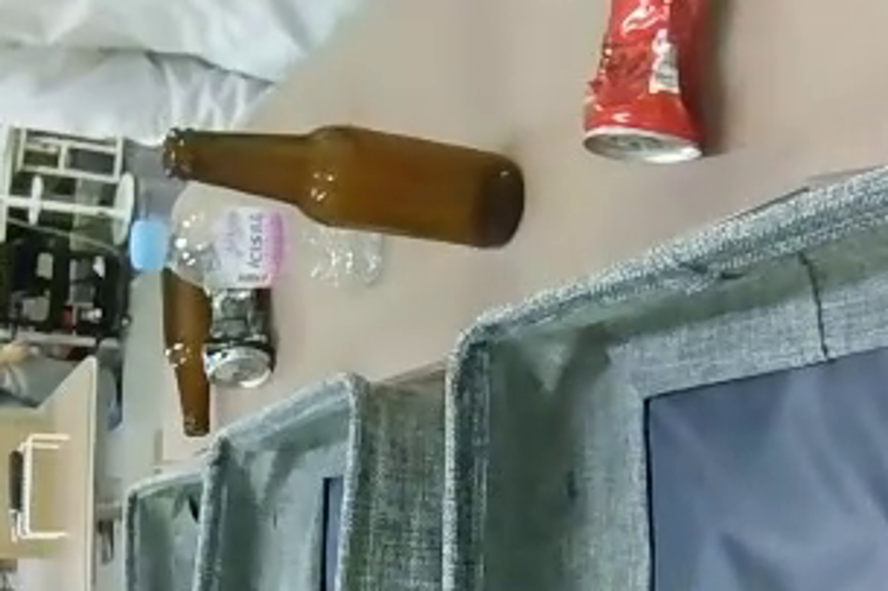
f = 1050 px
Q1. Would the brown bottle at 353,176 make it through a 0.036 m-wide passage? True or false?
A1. False

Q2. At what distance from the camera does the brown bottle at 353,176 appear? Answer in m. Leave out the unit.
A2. 0.518

